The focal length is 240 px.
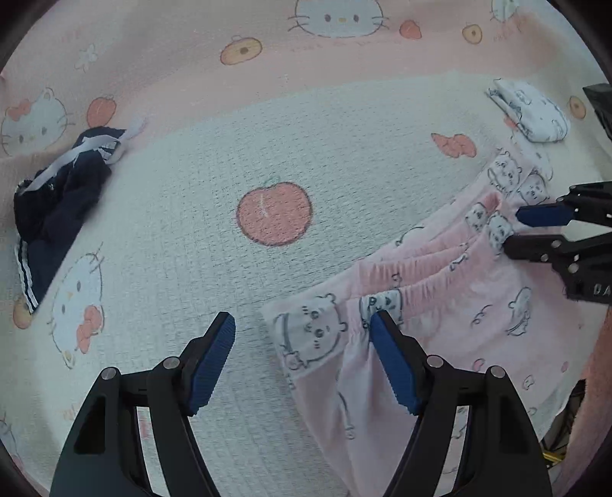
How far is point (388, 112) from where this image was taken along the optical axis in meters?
0.210

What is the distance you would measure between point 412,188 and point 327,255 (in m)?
0.094

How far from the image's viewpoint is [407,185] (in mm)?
176

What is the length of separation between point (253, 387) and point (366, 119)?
25.7 centimetres

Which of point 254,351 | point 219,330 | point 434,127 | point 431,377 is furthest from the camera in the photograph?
point 434,127

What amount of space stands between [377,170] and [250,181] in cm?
10.7

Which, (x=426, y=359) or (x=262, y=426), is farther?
(x=262, y=426)

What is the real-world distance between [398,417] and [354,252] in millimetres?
114

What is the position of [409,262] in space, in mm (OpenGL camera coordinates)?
(64, -5, -130)

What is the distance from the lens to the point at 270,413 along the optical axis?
130 millimetres

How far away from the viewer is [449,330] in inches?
4.71

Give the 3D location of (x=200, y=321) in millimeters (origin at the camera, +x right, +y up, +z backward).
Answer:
(-72, -48, -152)

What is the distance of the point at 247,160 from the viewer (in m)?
0.196

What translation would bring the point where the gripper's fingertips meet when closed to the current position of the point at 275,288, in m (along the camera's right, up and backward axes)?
(-0.017, 0.012, -0.026)

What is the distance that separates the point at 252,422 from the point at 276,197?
0.167 meters

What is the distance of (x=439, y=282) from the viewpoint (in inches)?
4.82

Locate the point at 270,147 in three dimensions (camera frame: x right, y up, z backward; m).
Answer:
(-0.029, 0.098, -0.199)

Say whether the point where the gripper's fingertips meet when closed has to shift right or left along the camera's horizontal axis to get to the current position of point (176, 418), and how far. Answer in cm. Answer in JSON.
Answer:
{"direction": "left", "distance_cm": 3.4}

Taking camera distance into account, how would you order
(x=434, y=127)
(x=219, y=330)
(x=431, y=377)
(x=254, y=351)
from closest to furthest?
(x=431, y=377)
(x=219, y=330)
(x=254, y=351)
(x=434, y=127)

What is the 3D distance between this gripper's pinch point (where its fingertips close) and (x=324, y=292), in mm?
19

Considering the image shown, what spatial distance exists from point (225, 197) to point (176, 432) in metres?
0.173

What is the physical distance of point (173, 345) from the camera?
5.80 inches

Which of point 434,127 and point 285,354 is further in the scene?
point 434,127

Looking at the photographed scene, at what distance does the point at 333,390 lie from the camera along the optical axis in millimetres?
117

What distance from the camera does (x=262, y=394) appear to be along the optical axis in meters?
0.134

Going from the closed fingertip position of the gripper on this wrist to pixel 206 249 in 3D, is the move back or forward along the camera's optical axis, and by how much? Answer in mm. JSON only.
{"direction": "forward", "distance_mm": 40}

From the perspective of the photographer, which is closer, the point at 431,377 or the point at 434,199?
the point at 431,377
